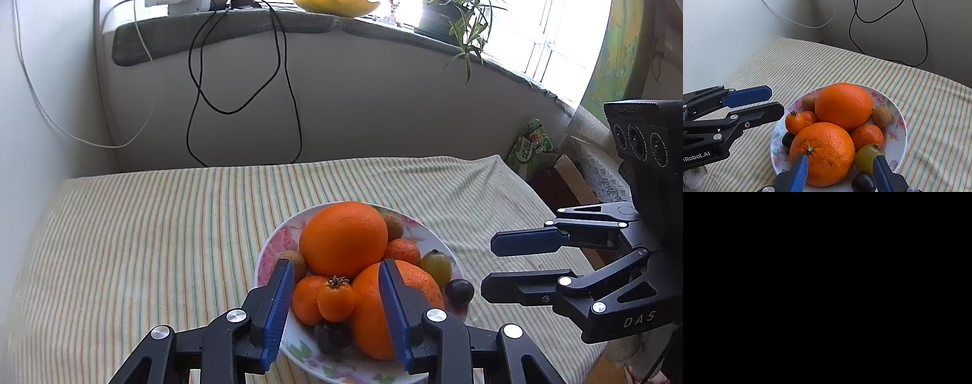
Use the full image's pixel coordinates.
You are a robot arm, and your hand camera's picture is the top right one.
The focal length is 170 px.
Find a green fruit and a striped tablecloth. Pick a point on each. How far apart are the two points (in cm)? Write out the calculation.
Green fruit: pixel (866, 158), depth ~ 16.6 cm
Striped tablecloth: pixel (961, 134), depth ~ 20.2 cm
Difference in the image plane ~ 15.4 cm
Depth difference = 20.2 - 16.6 = 3.6 cm
Total distance = sqrt(difference in the image plane**2 + depth difference**2) = sqrt(15.4**2 + 3.6**2) = 15.8 cm
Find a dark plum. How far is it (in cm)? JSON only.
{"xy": [863, 184], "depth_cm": 15.4}
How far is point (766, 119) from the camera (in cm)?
14.6
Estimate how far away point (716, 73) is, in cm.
38.2
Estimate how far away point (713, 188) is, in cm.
21.7
